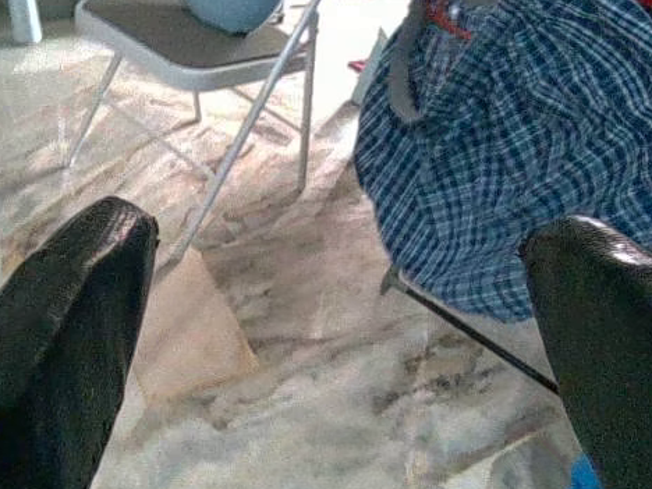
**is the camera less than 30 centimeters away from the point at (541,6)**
No.

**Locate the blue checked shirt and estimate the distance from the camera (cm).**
(537,126), 49.2 centimeters

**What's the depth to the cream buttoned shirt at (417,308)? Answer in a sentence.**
I can't see the cream buttoned shirt here.

